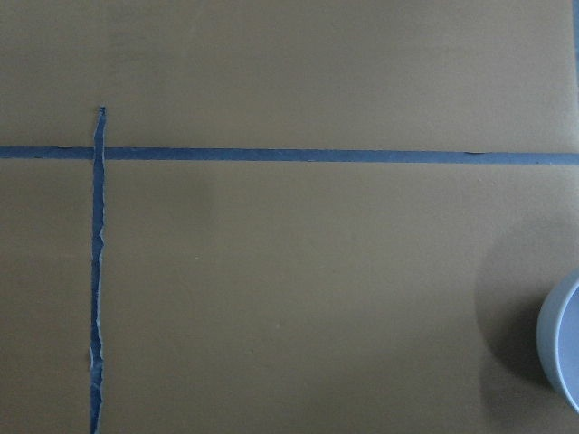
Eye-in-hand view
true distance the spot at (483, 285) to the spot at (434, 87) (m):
0.168
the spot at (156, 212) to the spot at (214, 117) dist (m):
0.089
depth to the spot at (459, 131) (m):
0.348
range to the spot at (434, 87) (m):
0.350
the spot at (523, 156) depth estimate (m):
0.350
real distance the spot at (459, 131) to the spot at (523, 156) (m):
0.058
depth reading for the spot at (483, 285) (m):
0.342
